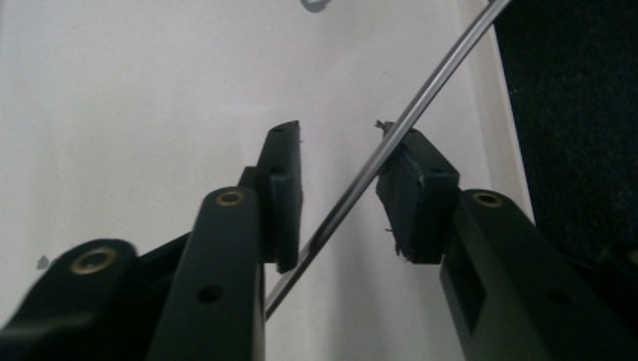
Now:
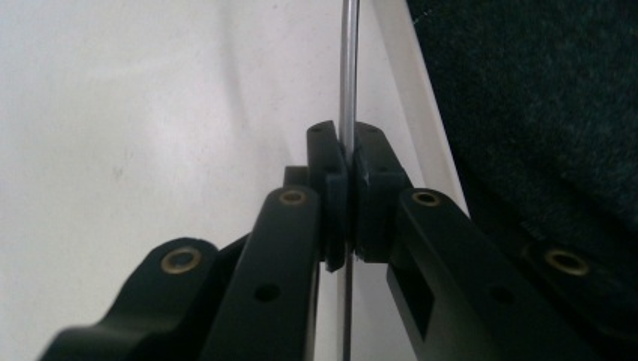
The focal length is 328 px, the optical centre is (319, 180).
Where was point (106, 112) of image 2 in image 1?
[231, 141]
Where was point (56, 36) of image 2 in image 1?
[204, 76]
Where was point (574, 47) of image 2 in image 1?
out of view
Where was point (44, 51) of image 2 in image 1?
[193, 87]
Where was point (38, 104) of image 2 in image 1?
[180, 128]
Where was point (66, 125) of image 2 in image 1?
[198, 148]
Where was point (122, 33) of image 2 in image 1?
[255, 79]
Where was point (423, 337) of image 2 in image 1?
on the gripper
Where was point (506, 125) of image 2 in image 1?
[589, 206]
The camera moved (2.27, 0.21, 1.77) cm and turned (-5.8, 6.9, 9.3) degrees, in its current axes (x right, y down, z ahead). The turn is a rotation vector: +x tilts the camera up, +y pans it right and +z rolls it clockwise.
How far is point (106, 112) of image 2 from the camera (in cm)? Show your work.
Same point in image 1: (231, 141)
Lens distortion: small
Without the rotation = (231, 141) rotated by (5.8, -6.9, -9.3) degrees = (177, 124)
Shift in x = 177 - 106 = 71 px
Pixels from centre = 177 - 319 = -142 px
Depth = (focal length × move right - pixels from centre × move ahead) / shift = (328 × 2.27 - (-142) × 1.77) / 71 = (744.56 - (-251.34)) / 71 = 995.9 / 71 = 14.0 cm
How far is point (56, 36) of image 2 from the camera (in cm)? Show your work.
Same point in image 1: (204, 76)
Lens distortion: small
Without the rotation = (204, 76) rotated by (5.8, -6.9, -9.3) degrees = (132, 57)
Shift in x = 132 - 56 = 76 px
Pixels from centre = 132 - 319 = -187 px
Depth = (focal length × move right - pixels from centre × move ahead) / shift = (328 × 2.27 - (-187) × 1.77) / 76 = (744.56 - (-330.99)) / 76 = 1075.55 / 76 = 14.2 cm
